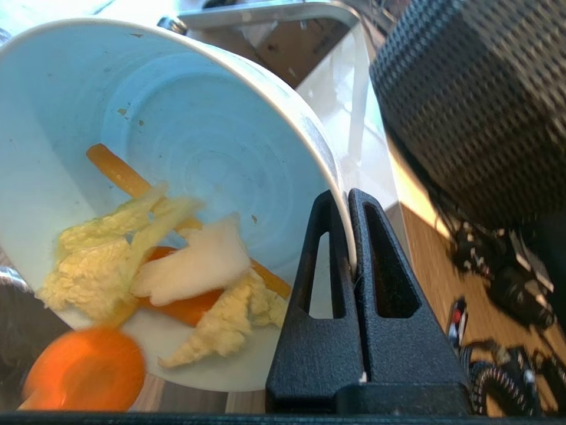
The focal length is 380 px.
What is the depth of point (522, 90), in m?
0.382
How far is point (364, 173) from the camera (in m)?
0.514
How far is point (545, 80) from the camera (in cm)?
37.0
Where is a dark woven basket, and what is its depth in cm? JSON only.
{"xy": [532, 88], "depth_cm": 37.7}
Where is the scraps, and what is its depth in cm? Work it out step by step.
Location: (173, 272)
Edges: (75, 225), (266, 325)
Size in the image = sqrt((266 - 75)^2 + (325 - 225)^2) = 216 px
Physical size: about 8.4 cm
Depth = focal length * physical size / size in the image = 380 * 8.4 / 216 = 14.8 cm
